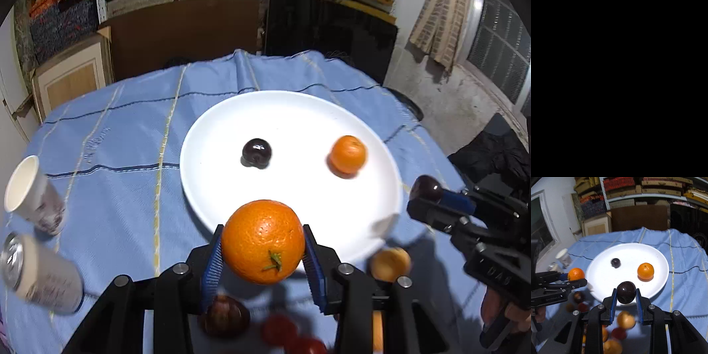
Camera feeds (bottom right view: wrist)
Operator: which of the dark plum at <626, 292> and the orange at <576, 274> does the camera see from farther away
Tell me briefly.
Robot: the orange
Operator: Determine whether the spot at <647, 202> or the spot at <563, 236> is closer to the camera. Tell me briefly.
Robot: That's the spot at <647, 202>.
Operator: Not the pixel distance, the real one: how far is the orange at <576, 274> from the spot at <647, 202>? Tell me briefly.
Robot: Approximately 1.304 m.
Operator: How far is the dark plum at <626, 292> away from the spot at <560, 242>? Tell me briefly.
Robot: They're about 1.549 m apart.
